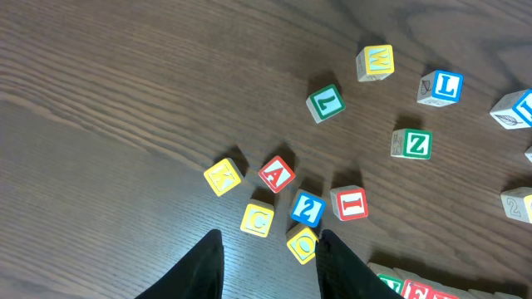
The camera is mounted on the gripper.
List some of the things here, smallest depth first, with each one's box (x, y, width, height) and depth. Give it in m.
yellow letter block: [287, 223, 31, 41], 0.284 m
yellow letter block: [240, 199, 34, 39], 0.284 m
green letter block: [391, 129, 41, 30], 0.285 m
yellow letter block: [204, 158, 38, 38], 0.285 m
green letter block: [306, 85, 39, 38], 0.286 m
yellow letter block: [356, 45, 39, 36], 0.286 m

